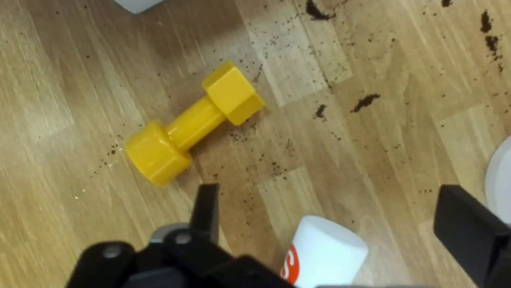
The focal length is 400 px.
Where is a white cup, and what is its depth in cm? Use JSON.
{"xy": [328, 251], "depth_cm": 18.2}
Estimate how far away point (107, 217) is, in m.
0.226
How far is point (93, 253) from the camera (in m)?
0.107
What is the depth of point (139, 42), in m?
0.218
